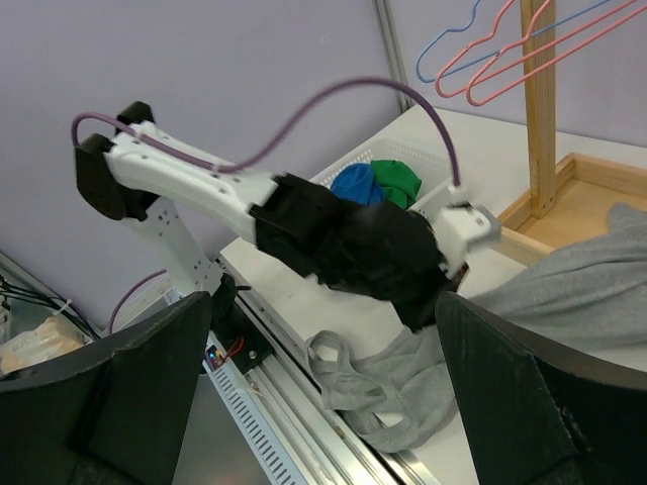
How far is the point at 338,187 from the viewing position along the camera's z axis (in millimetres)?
783

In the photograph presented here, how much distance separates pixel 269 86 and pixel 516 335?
0.933 metres

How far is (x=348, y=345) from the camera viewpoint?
2.133 feet

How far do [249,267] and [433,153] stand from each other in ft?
1.514

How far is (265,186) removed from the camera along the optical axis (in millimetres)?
397

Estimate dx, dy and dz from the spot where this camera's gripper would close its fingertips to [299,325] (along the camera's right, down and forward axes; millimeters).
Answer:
(-49, 125, 573)

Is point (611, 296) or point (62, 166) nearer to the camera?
point (611, 296)

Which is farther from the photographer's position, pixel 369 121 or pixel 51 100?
pixel 369 121

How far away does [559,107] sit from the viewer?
32.31 inches

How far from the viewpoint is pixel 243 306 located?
806 millimetres

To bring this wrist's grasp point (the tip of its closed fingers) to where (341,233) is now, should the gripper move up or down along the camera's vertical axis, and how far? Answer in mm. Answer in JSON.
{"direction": "up", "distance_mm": 32}

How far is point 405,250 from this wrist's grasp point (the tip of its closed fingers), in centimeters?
21.1

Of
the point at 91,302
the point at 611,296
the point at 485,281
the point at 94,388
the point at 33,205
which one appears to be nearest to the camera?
the point at 94,388

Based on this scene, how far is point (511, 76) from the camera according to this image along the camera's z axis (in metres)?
0.859

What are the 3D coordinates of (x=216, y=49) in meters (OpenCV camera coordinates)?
(-0.232, -0.414, 0.822)

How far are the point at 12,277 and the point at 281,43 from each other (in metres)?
0.744

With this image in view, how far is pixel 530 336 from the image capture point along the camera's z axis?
0.097m

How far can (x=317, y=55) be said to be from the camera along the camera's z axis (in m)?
0.958

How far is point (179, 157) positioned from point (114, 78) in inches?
18.59

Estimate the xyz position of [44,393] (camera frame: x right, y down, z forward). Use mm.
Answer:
(-44, 23, 61)

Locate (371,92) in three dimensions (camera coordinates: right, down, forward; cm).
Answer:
(12.3, -43.1, 110.0)

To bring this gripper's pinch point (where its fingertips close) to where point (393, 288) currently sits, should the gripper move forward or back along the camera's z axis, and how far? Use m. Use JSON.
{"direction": "forward", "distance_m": 0.235}

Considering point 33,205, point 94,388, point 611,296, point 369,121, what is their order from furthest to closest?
point 369,121
point 33,205
point 611,296
point 94,388

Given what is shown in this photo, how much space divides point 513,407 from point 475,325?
1.03 inches

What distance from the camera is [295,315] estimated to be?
741mm

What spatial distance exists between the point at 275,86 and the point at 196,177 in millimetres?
620

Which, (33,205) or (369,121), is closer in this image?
(33,205)
